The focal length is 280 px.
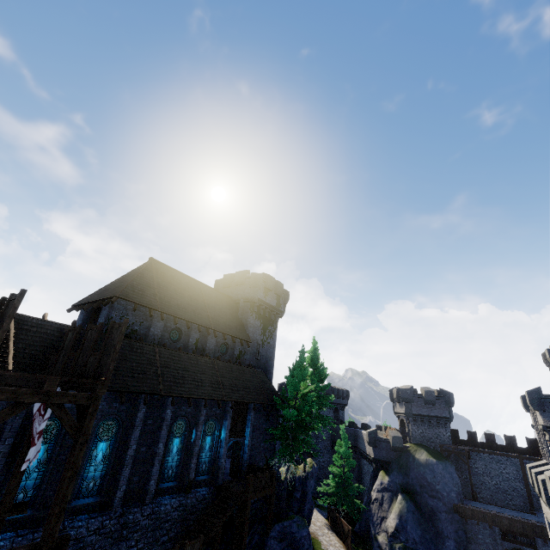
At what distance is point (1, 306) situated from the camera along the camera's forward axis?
8898mm

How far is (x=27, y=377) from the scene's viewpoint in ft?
29.5

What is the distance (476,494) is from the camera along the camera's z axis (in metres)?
33.4

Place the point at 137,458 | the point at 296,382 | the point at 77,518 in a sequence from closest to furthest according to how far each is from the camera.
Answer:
the point at 77,518 → the point at 137,458 → the point at 296,382

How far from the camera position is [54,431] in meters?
13.7

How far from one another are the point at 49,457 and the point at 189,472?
8.86 metres

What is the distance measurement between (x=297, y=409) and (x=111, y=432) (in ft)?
50.3

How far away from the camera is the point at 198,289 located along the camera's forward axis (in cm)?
2933

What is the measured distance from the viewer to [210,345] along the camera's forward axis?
26375 mm

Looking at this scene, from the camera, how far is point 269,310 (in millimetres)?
34906

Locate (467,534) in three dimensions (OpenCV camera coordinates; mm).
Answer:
(19502, 26395, 27922)

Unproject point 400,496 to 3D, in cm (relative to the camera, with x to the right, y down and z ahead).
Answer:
(1416, 2490, 3094)

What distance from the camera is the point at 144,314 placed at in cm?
2158

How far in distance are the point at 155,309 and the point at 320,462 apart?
42817mm

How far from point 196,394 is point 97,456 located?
666 cm

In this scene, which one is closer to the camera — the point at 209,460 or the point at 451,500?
the point at 209,460

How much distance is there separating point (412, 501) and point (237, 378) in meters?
24.5

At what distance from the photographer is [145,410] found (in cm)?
1745

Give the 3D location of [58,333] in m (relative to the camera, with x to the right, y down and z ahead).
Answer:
(-12.05, 3.27, 15.27)

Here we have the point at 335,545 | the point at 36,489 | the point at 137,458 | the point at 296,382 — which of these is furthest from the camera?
the point at 335,545

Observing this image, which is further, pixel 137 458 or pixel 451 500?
pixel 451 500

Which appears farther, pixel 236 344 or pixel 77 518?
pixel 236 344

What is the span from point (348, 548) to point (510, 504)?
2005cm
